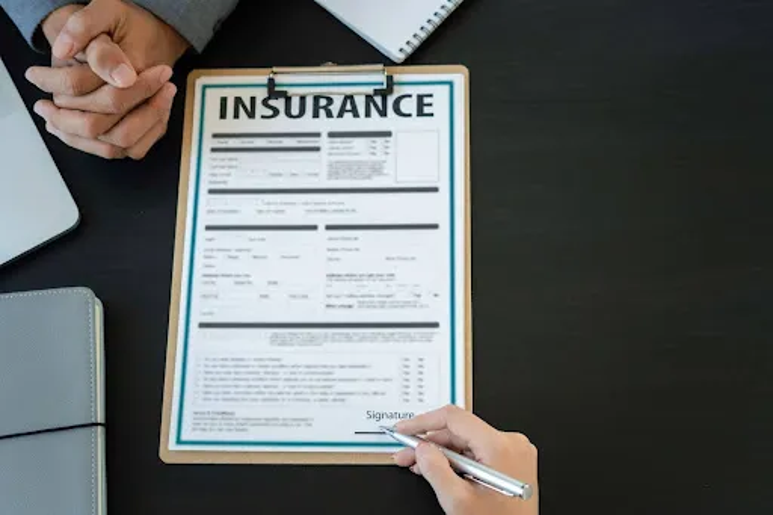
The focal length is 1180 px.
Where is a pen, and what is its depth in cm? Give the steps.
Pixel: (470, 468)
Opposite edges: (379, 428), (530, 496)
Span in pixels = √((530 − 379)² + (496 − 428)²) = 166 px
Physical span ≈ 11.5 cm
Distance = focal length × physical span / span in pixels = 1180 × 11.5 / 166 = 81.7 cm
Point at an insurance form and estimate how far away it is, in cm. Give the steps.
Pixel: (320, 265)
Opposite edges: (278, 449), (360, 80)
Span in pixels = √((360 − 278)² + (449 − 80)²) = 378 px
Physical span ≈ 30.3 cm
Distance = focal length × physical span / span in pixels = 1180 × 30.3 / 378 = 94.6 cm
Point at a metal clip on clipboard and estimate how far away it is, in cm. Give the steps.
Pixel: (331, 71)
Opposite edges: (267, 82), (393, 79)
Span in pixels = √((393 − 267)² + (82 − 79)²) = 126 px
Physical span ≈ 10.4 cm
Distance = focal length × physical span / span in pixels = 1180 × 10.4 / 126 = 97.4 cm
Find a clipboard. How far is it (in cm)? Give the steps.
Pixel: (180, 252)
Opposite edges: (243, 461), (343, 68)
Span in pixels = √((343 − 243)² + (461 − 68)²) = 406 px
Physical span ≈ 31.0 cm
Distance = focal length × physical span / span in pixels = 1180 × 31.0 / 406 = 90.1 cm
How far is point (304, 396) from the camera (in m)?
0.922
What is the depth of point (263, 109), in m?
0.993
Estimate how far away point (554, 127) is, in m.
0.974
